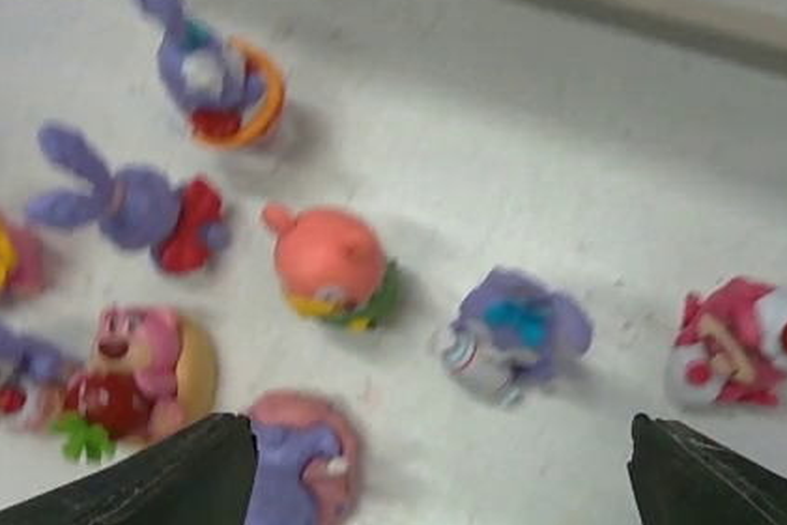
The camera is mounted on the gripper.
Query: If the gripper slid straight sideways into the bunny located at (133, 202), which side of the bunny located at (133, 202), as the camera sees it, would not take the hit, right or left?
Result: left
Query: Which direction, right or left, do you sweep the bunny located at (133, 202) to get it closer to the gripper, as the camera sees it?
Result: right
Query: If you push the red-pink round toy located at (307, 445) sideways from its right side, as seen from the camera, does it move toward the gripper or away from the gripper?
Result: away from the gripper
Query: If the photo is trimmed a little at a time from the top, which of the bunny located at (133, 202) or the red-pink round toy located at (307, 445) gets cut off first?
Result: the bunny
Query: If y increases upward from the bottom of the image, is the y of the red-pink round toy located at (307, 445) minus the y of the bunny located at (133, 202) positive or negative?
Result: negative
